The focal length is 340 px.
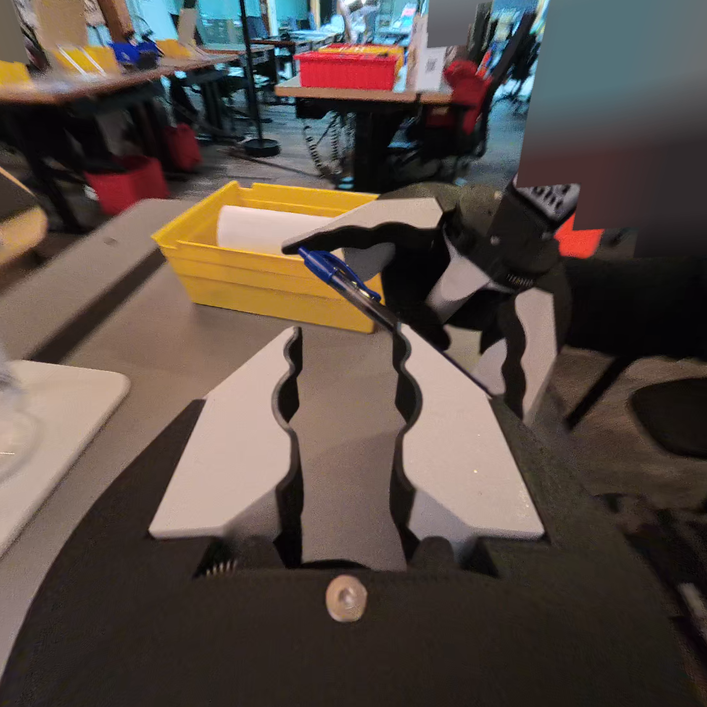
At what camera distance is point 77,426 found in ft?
1.088

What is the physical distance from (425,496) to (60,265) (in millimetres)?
718

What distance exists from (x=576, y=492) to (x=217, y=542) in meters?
0.070

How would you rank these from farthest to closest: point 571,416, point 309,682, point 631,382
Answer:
point 631,382 > point 571,416 > point 309,682

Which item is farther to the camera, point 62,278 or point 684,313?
point 62,278

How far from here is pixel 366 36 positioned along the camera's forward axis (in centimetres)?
321.2

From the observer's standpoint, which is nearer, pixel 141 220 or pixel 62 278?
pixel 62 278

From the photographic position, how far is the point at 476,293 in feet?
0.774

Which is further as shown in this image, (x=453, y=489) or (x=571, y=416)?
(x=571, y=416)

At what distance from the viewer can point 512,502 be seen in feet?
0.216

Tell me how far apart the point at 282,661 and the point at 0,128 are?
321.6 centimetres

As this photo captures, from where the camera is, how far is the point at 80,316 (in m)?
0.461

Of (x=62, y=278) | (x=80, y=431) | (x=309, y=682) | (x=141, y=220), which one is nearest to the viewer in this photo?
(x=309, y=682)

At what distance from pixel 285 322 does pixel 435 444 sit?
40.3cm

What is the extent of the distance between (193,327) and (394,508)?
437 mm

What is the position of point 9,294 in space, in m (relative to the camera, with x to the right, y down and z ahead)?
(-0.505, -0.085, 0.493)

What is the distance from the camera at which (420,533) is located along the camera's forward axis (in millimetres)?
71

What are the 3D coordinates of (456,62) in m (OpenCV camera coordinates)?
(0.661, -1.853, 2.240)

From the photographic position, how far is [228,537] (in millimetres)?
61

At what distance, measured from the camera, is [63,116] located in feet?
6.026

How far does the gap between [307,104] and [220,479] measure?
1981mm

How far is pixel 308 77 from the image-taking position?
146.8 cm

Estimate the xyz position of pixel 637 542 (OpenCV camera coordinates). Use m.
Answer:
(0.261, 0.174, 0.309)
